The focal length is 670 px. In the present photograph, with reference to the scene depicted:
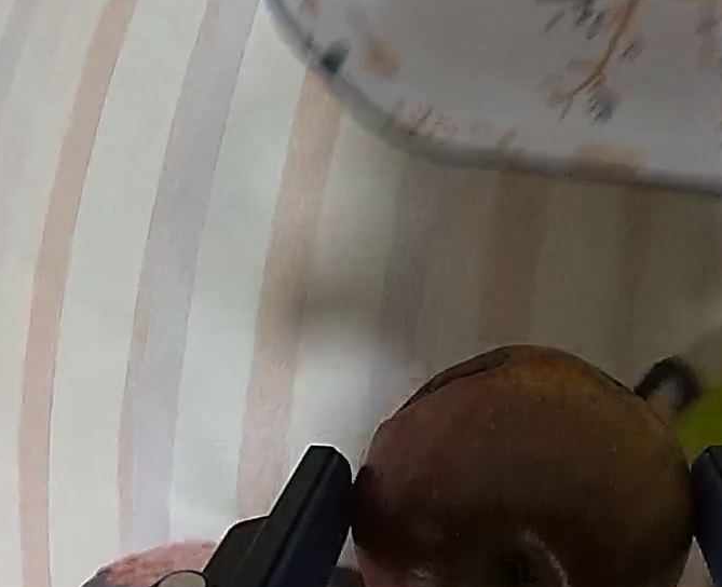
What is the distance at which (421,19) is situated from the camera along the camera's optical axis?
0.566 feet

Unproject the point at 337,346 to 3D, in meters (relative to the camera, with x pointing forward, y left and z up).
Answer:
(0.179, 0.007, -0.014)

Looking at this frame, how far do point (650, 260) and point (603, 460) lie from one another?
98mm

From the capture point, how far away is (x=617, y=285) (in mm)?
175

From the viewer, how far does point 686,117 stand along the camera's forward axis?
0.552 feet

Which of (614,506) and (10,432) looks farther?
(10,432)

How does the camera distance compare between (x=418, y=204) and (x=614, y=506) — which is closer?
(x=614, y=506)

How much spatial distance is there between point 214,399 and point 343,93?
9.2cm

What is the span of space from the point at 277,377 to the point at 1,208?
10.6cm

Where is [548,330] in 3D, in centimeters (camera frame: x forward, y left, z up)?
(17.6, -5.1, -1.0)

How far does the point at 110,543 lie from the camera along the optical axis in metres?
0.18

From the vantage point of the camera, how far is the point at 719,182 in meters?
0.17

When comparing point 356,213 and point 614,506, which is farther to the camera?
point 356,213

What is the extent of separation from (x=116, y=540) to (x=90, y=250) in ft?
0.28

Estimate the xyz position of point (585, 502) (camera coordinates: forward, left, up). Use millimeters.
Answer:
(92, -33, -32)

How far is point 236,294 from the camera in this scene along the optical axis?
182mm

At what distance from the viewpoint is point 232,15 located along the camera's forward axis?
186mm

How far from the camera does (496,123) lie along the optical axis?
17.0 cm

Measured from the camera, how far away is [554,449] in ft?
0.32

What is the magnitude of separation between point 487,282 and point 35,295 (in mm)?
136

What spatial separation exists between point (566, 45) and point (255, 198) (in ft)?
0.32
